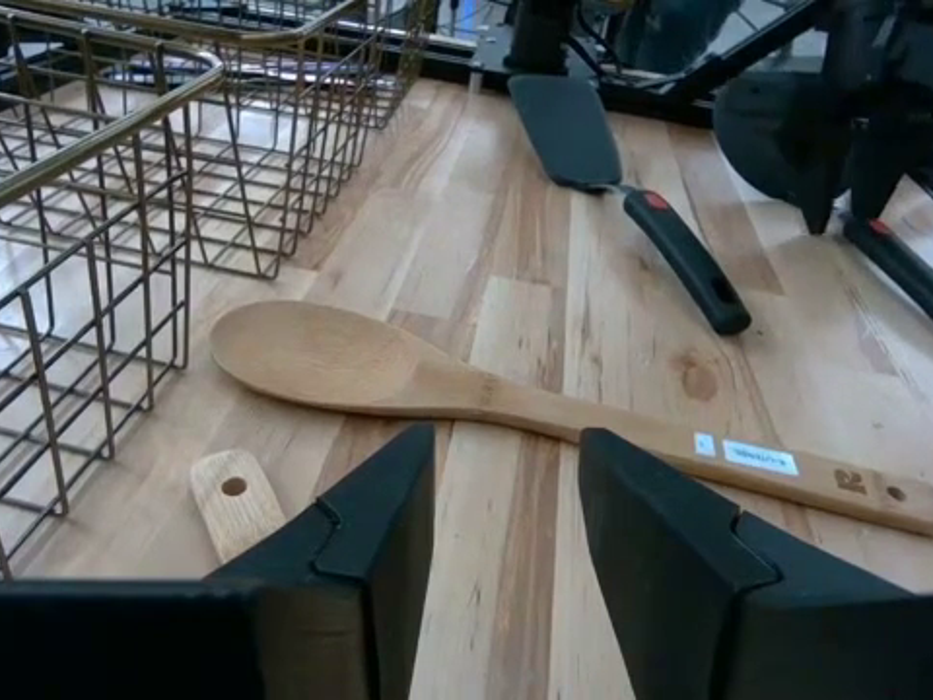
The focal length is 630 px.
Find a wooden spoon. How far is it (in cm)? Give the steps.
Location: (317, 356)
Endpoints: (213, 334), (930, 485)
Size in pixels = √((930 - 213)² + (485 - 334)²) = 733 px
True size ≈ 32.2 cm
Distance from the camera = focal length · true size / size in pixels = 630 · 32.2 / 733 = 27.7 cm
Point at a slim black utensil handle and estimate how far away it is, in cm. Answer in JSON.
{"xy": [692, 263], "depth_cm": 36.3}
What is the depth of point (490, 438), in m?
0.27
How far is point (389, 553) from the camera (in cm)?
6.6
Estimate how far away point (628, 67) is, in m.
0.66
